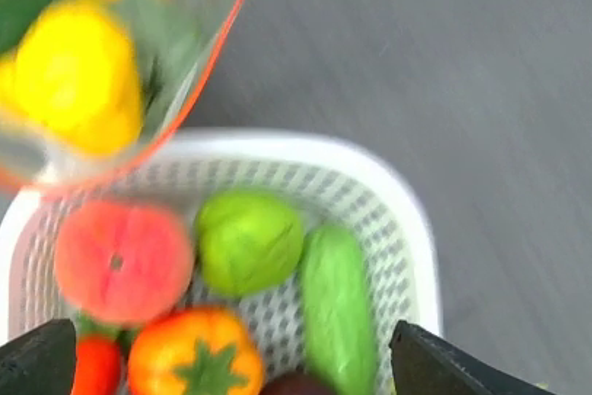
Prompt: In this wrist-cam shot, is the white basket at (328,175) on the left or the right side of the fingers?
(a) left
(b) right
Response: (b) right

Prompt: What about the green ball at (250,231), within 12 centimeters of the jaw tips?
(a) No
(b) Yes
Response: (a) No

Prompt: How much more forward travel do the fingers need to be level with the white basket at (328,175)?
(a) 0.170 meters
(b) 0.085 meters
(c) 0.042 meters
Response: (a) 0.170 meters

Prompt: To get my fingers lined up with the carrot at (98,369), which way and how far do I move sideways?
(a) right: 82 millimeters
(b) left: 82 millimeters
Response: (b) left: 82 millimeters

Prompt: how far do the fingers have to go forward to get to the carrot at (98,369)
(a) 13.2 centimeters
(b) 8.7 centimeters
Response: (b) 8.7 centimeters

